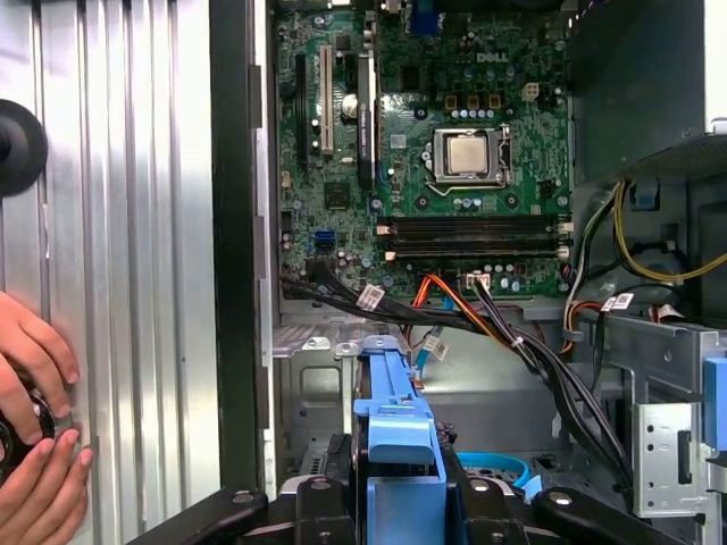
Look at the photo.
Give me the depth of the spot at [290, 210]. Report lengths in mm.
roughly 378 millimeters

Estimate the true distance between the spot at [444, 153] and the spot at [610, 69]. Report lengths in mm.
roughly 133 millimeters

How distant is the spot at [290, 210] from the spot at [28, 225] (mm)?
roughly 238 millimeters

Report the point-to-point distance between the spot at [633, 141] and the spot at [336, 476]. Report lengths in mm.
roughly 302 millimeters

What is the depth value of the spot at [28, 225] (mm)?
roughly 396 millimeters

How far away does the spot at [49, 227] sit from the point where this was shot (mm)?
roughly 396 millimeters

